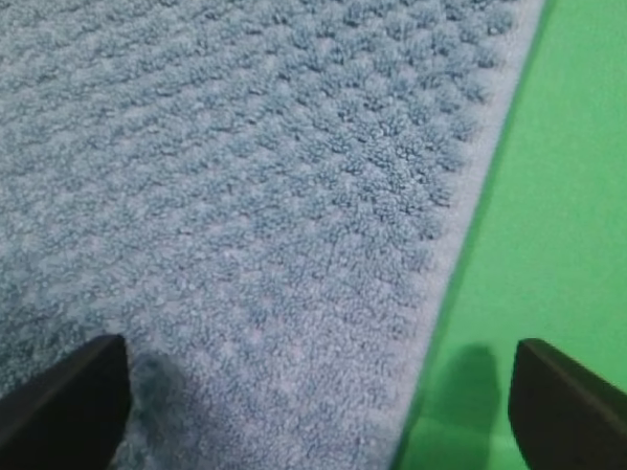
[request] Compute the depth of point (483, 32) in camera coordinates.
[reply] 13.4 cm
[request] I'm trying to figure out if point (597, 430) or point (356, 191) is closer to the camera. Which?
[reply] Point (597, 430)
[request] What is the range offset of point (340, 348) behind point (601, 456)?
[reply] 5.3 cm
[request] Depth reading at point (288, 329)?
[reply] 13.9 cm
